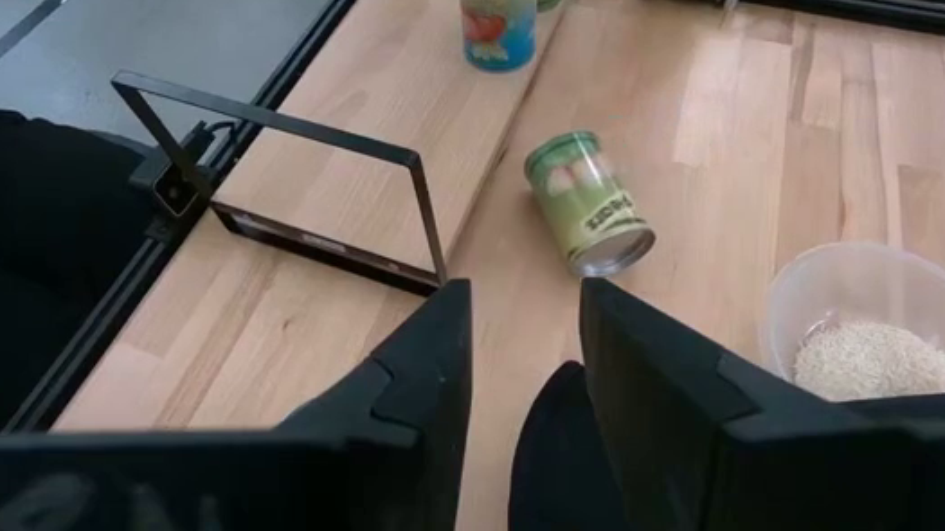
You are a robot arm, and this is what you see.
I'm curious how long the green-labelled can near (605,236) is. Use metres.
Around 0.112 metres long.

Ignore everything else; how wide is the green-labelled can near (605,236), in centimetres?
Roughly 6.1 centimetres.

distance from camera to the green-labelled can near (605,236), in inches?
The depth is 16.3 inches.

